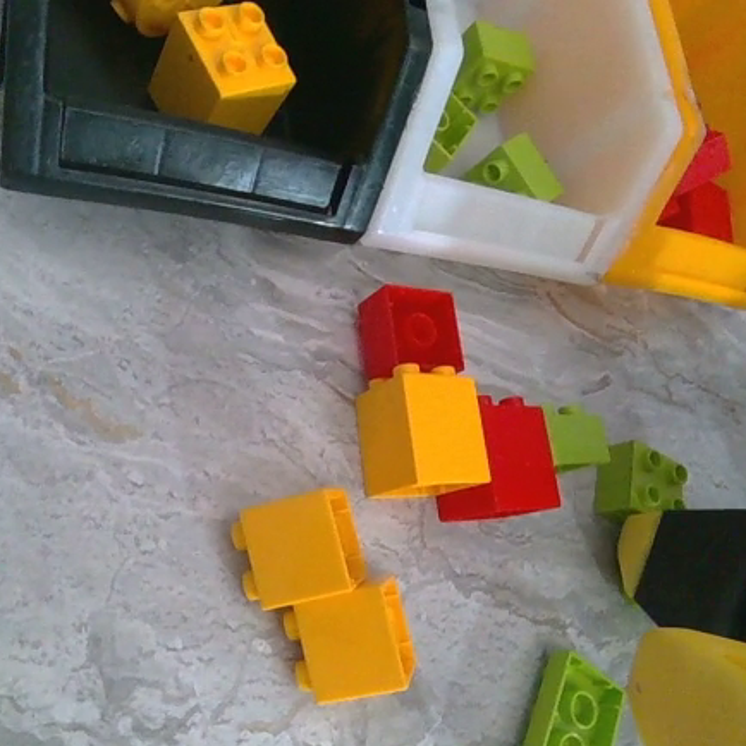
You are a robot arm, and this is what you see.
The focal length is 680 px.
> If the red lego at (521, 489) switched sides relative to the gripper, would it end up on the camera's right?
No
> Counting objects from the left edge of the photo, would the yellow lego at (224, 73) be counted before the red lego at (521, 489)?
Yes
